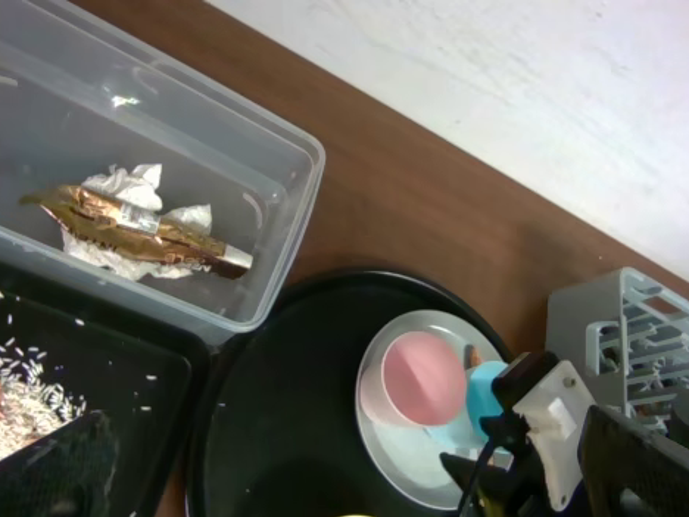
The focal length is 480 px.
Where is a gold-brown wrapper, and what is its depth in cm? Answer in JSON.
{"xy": [105, 221], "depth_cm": 36.5}
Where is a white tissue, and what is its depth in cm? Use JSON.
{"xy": [127, 186], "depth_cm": 38.1}
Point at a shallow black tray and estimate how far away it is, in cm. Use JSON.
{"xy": [284, 473], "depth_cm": 40.6}
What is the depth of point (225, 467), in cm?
38.7
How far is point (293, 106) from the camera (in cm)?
55.7
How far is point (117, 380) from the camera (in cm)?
37.1
